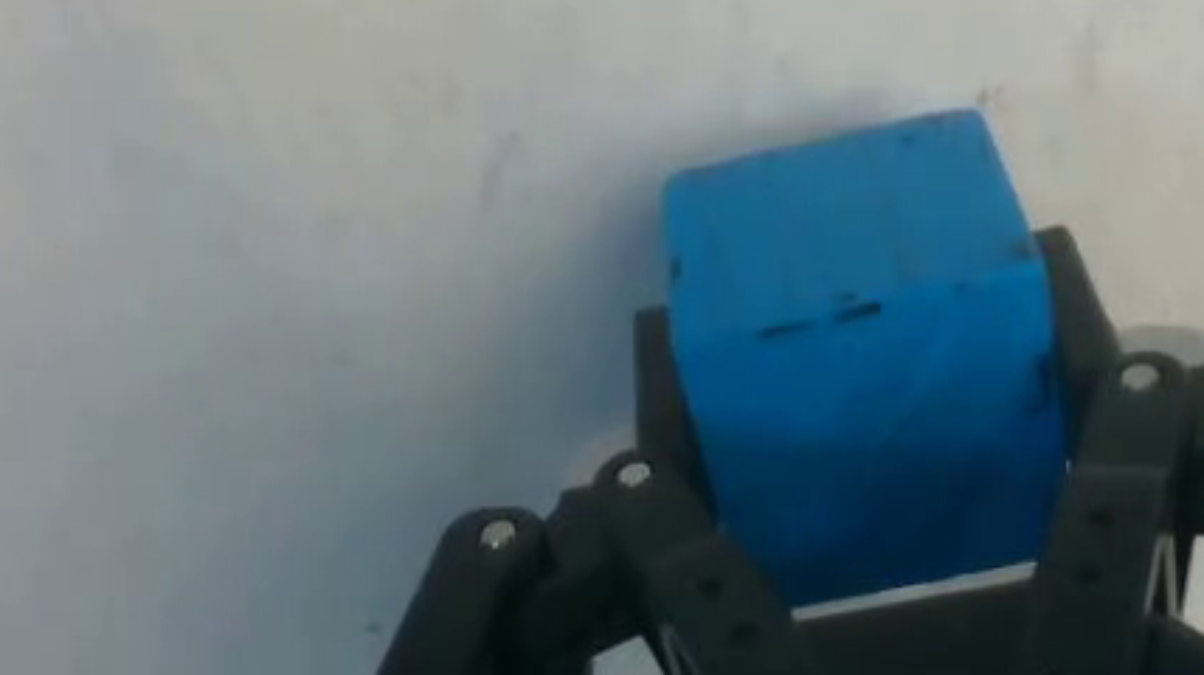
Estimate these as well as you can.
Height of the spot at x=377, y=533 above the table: 0 centimetres
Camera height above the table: 27 centimetres
